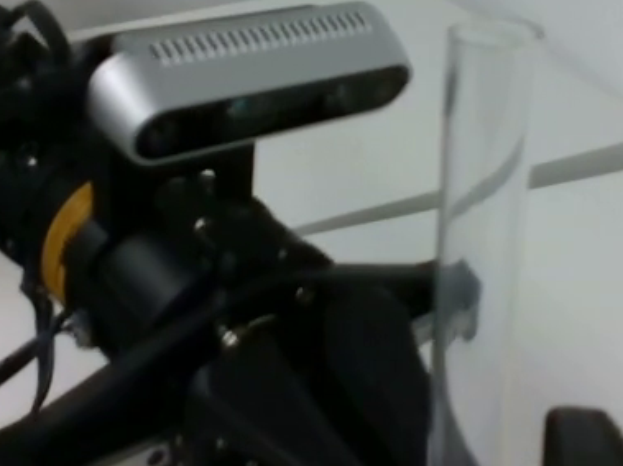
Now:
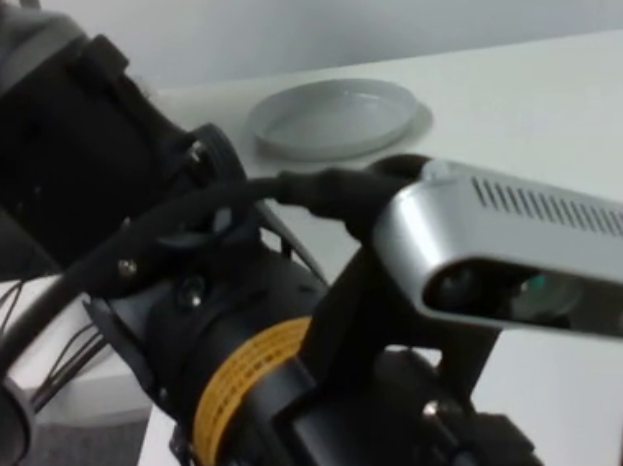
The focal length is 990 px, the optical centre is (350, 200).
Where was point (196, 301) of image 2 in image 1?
[32, 161]
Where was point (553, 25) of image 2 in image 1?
out of view
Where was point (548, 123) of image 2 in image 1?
hidden
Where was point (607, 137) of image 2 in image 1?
hidden
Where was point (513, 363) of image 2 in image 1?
hidden
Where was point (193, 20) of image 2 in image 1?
out of view
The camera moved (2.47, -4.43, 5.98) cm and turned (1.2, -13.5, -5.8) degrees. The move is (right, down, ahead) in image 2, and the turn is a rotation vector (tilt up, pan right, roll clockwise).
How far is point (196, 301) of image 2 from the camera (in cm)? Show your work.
In image 1: (32, 161)
Lens distortion: small
With the camera's turn undone = (32, 161) rotated by (-1.2, 13.5, 5.8) degrees = (279, 164)
Parallax in y = 164 − 301 = -137 px
Pixels from centre = 164 − 200 = -36 px
Depth = (focal length × move down − pixels from centre × move ahead) ÷ parallax = (990 × (-4.43) − (-36) × 5.98) ÷ (-137) = (-4385.7 − (-215.28)) ÷ (-137) = -4170.42 ÷ (-137) = 30.4 cm
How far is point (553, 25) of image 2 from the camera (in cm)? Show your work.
In image 1: out of view, so can't triangulate
Depth ≈ 170.5 cm
